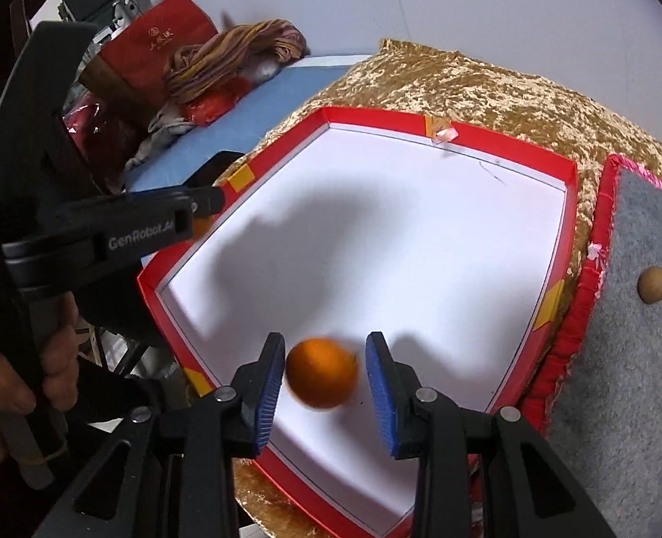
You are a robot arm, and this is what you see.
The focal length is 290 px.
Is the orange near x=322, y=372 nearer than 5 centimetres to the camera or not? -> No
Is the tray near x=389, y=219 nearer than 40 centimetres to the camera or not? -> Yes
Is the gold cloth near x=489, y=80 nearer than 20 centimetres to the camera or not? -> No
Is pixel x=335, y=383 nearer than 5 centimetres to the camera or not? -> No
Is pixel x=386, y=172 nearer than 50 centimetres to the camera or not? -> Yes
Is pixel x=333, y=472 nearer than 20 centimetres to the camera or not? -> Yes
